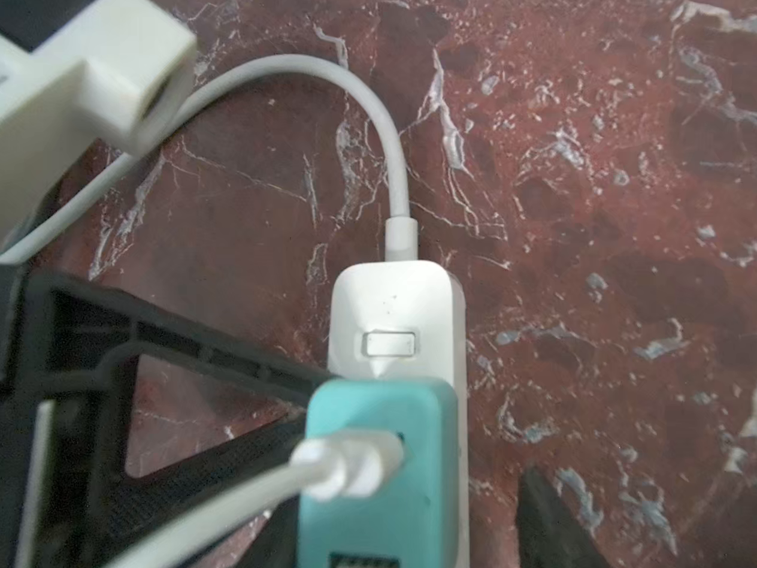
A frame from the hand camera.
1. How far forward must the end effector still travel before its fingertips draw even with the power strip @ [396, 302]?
4.4 cm
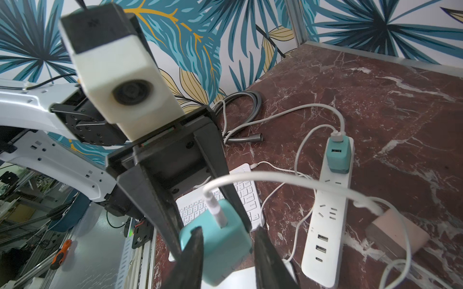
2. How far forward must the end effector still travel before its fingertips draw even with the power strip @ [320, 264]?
6.5 cm
